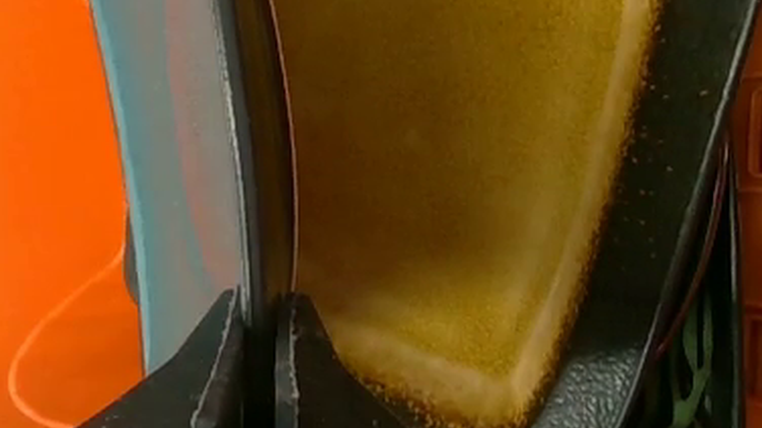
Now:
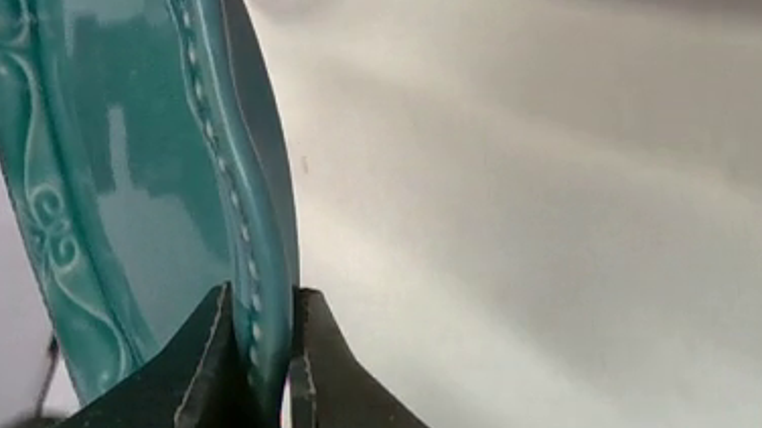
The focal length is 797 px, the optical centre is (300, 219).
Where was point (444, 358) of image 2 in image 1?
out of view
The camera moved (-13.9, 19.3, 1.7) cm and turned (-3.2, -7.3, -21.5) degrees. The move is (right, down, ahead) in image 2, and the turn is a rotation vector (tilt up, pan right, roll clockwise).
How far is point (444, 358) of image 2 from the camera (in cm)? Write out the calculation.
In image 1: out of view, so can't triangulate
Depth by eye: about 41.8 cm
